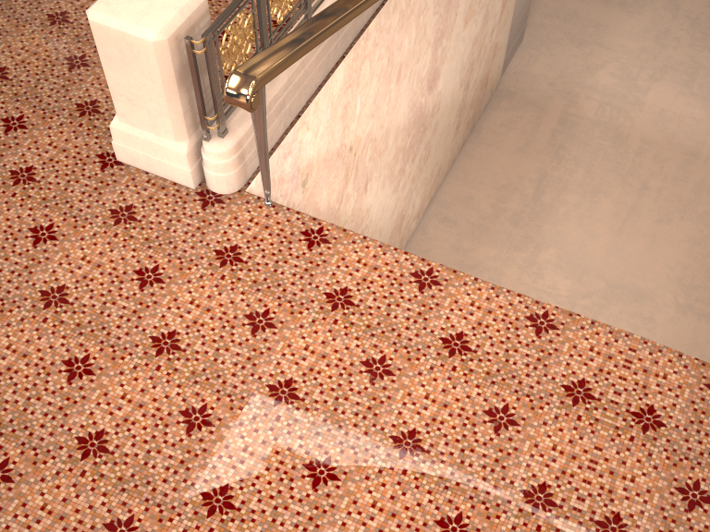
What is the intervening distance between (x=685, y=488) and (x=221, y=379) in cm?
196

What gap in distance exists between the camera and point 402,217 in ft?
24.0

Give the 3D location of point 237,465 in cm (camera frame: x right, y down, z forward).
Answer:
(-47, 79, 318)

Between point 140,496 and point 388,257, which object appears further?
point 388,257

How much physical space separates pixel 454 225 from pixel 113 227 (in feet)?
15.0

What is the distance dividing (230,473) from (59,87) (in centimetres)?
247

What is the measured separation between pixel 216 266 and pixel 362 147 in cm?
207

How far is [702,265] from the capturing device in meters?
7.75

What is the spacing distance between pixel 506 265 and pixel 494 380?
14.4ft

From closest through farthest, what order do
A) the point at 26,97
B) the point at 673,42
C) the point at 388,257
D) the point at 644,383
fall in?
1. the point at 644,383
2. the point at 388,257
3. the point at 26,97
4. the point at 673,42

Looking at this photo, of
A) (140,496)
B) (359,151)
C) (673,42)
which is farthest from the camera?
(673,42)

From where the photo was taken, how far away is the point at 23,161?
4.21 m

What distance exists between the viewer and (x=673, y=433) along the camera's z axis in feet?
10.8

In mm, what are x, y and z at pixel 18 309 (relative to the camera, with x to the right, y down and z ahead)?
(-1465, 197, 3642)

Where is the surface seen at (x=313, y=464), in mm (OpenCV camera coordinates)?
(-166, 785, 3179)

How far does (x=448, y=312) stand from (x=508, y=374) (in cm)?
41

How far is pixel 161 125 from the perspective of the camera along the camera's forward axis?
12.8 ft

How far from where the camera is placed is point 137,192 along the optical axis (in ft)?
13.4

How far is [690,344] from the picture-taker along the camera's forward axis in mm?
7168

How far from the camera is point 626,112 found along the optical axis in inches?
358

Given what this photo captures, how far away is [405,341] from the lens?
11.7 ft

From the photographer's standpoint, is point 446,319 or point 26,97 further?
point 26,97

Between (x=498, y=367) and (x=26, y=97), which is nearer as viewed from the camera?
(x=498, y=367)
